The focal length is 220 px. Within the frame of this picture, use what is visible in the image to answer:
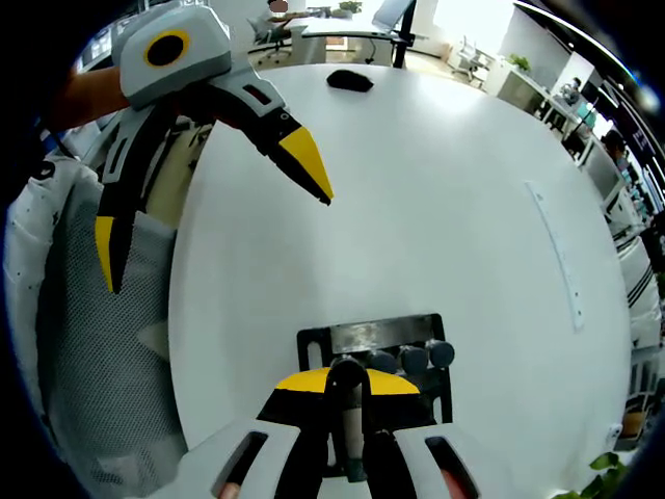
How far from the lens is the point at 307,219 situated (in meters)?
0.23

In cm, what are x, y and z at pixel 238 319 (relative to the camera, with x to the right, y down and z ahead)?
(-9.9, 5.1, 18.9)

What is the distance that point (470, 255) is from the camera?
0.751 ft

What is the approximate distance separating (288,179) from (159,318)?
0.23 m

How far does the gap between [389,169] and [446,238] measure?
0.11 metres

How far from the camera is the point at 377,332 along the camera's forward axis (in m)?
0.15

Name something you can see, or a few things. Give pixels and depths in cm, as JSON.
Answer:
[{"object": "grey rubber stopper", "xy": [345, 377], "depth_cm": 11.6}]

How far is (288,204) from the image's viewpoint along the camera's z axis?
0.23m

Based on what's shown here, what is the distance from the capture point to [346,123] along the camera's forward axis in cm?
29.4

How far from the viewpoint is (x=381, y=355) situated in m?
0.13

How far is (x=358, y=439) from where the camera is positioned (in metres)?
0.14

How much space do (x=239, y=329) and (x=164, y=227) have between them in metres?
0.17

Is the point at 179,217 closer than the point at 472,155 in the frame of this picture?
No

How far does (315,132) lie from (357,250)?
0.653 ft

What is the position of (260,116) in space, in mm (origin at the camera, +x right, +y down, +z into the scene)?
(-50, -90, 104)

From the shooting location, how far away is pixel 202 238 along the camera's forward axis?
215 mm

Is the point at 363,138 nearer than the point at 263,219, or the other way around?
the point at 263,219

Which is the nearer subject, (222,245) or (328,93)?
(222,245)
